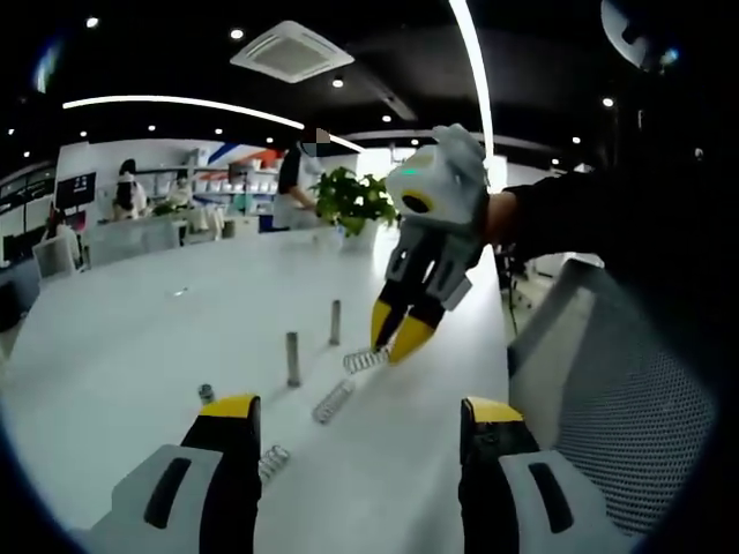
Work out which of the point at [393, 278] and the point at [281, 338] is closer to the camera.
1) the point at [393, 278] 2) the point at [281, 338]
1) the point at [393, 278]
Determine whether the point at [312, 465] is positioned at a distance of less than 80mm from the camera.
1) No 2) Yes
1) No
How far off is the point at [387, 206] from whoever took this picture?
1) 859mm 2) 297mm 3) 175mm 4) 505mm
1) 859mm
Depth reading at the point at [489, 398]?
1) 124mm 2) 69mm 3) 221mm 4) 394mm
3) 221mm
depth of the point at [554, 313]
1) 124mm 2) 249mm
2) 249mm
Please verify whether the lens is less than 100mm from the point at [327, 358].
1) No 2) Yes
1) No
